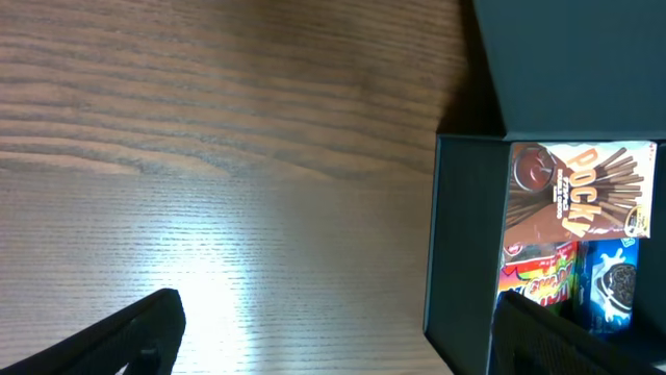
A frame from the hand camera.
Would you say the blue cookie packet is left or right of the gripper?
right
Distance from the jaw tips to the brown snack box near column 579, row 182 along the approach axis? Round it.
6 inches
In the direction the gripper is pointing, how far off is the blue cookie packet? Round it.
6 inches
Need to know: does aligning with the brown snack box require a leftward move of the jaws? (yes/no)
no
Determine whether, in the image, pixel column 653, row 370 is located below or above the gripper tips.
below
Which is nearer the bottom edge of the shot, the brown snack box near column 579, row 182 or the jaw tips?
the jaw tips
